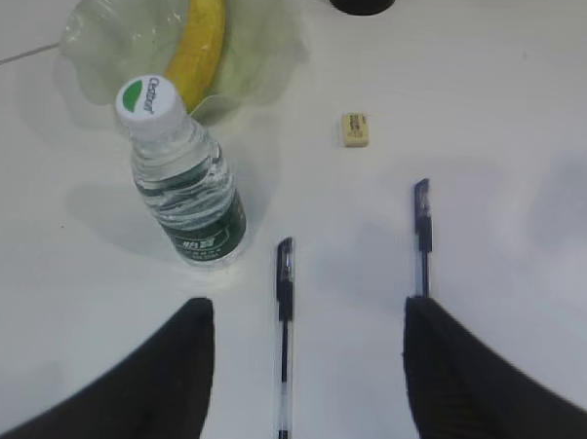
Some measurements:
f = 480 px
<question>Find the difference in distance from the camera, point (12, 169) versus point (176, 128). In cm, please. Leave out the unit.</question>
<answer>19.2</answer>
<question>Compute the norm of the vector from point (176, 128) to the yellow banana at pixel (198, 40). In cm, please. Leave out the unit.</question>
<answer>24.1</answer>
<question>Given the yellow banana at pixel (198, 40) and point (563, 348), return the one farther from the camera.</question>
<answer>yellow banana at pixel (198, 40)</answer>
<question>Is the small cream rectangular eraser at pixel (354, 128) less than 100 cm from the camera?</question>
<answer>Yes.</answer>
